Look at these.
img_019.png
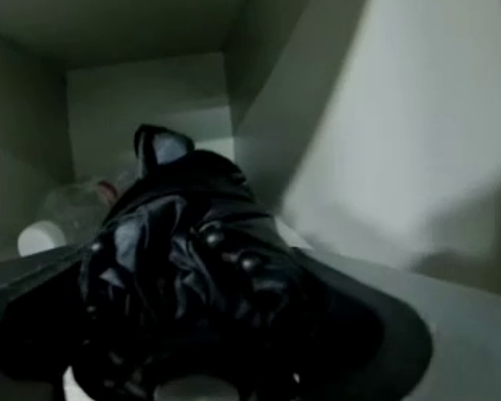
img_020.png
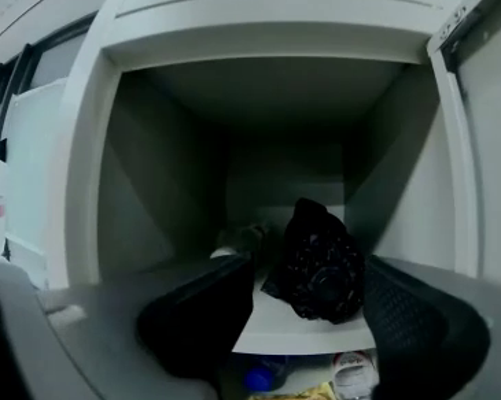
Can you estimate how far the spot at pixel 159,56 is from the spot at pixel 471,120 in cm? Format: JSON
{"estimate_cm": 20.6}

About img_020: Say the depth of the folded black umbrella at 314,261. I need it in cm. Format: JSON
{"estimate_cm": 15.9}

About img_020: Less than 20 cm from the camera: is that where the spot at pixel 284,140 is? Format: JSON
{"estimate": false}

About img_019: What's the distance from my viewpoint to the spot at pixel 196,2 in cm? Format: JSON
{"estimate_cm": 18.4}

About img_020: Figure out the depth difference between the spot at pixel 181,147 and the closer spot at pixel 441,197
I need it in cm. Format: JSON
{"estimate_cm": 20.9}

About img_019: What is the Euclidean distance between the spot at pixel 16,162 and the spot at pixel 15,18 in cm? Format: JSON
{"estimate_cm": 16.5}

